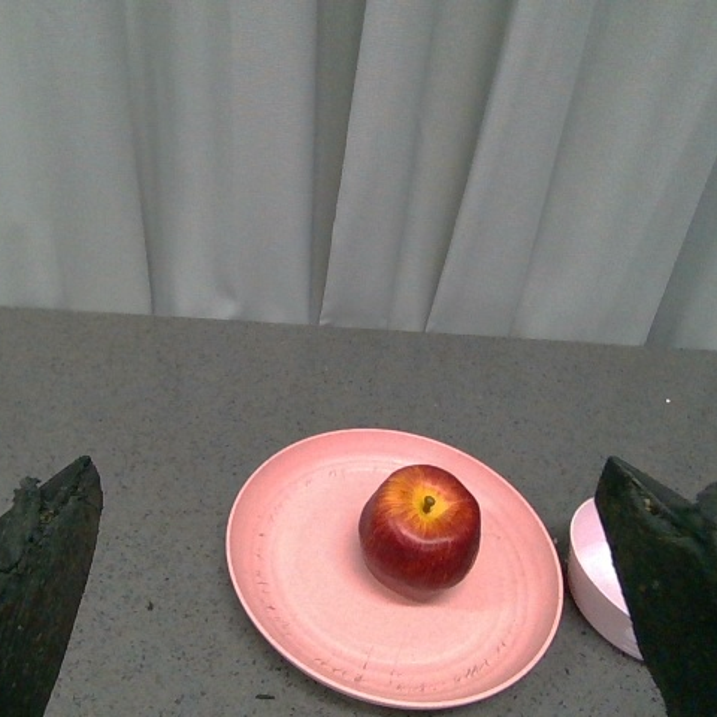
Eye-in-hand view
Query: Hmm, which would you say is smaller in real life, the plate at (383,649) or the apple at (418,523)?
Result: the apple
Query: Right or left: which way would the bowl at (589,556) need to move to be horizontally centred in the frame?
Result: left
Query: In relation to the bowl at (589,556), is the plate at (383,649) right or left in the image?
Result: left
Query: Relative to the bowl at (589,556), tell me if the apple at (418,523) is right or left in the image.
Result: left
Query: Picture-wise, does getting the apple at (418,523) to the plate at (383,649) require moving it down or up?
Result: down
